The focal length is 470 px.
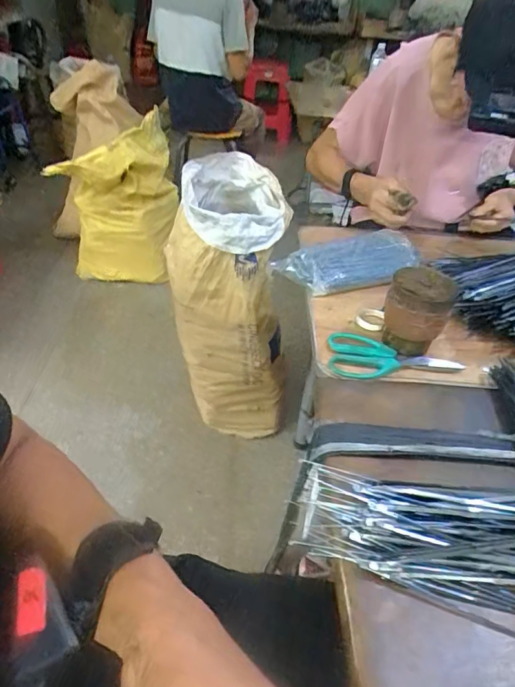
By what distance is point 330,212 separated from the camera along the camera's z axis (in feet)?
7.16

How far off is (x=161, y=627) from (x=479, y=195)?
106.7cm

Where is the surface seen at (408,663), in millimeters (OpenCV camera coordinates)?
(118, 249, 365)

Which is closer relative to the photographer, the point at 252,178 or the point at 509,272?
the point at 509,272

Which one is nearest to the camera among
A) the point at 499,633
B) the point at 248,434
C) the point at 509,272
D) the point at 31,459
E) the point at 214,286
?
the point at 31,459

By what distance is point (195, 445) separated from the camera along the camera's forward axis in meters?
1.28

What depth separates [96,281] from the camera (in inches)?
74.63

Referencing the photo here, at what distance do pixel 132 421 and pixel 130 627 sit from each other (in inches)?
44.06

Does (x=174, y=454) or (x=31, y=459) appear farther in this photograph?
(x=174, y=454)

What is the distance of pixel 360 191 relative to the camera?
963 mm

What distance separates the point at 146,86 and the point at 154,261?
129.5cm

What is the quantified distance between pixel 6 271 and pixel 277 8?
4.961 feet

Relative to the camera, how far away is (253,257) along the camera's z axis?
95.4cm

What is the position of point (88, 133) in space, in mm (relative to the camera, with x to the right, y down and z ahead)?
(-672, -836, 1862)

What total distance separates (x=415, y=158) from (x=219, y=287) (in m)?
0.59

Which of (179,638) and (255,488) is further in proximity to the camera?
(255,488)

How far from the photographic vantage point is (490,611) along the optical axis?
1.307 ft

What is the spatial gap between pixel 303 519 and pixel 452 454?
194 mm

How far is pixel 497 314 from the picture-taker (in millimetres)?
709

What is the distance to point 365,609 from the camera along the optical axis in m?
0.39

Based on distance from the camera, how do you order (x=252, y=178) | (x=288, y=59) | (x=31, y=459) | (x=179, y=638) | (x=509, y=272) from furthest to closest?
1. (x=288, y=59)
2. (x=252, y=178)
3. (x=509, y=272)
4. (x=31, y=459)
5. (x=179, y=638)

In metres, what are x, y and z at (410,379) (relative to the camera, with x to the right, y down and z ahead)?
(0.209, 0.049, 0.639)

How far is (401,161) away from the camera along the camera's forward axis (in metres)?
1.20
